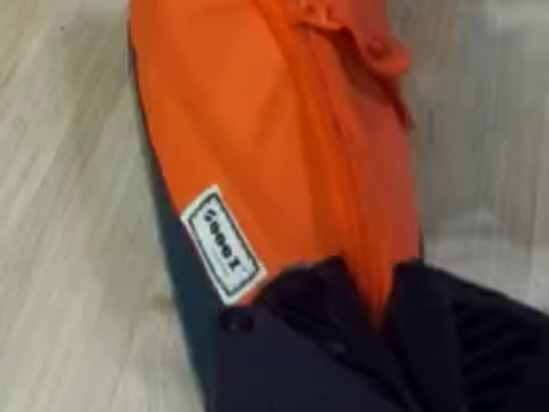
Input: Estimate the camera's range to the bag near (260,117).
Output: 21.0 centimeters
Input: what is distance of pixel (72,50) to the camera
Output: 32.9 centimeters
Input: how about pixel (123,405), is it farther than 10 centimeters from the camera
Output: yes
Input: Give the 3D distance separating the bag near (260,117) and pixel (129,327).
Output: 10.1 centimeters
